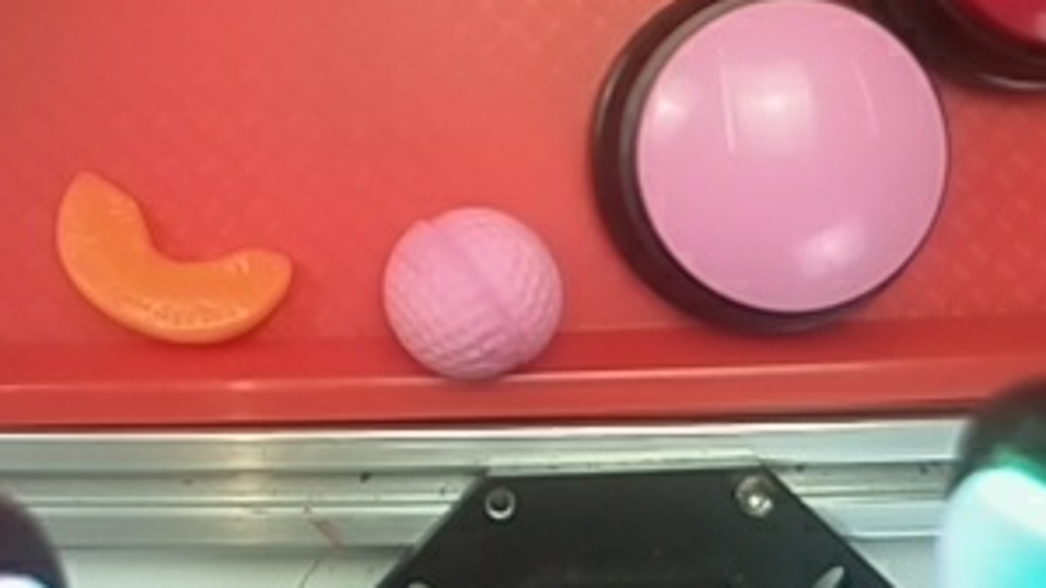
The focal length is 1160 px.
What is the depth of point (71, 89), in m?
0.29
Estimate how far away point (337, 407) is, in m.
0.28
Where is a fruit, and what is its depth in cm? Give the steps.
Pixel: (173, 299)
Opposite edges: (57, 227), (263, 317)
Apparent size = sqrt((263 - 57)^2 + (317 - 227)^2) = 225 px
Actual size: about 5.6 cm
Depth = focal length * actual size / apparent size = 1160 * 5.6 / 225 = 28.9 cm
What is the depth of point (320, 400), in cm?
28.5
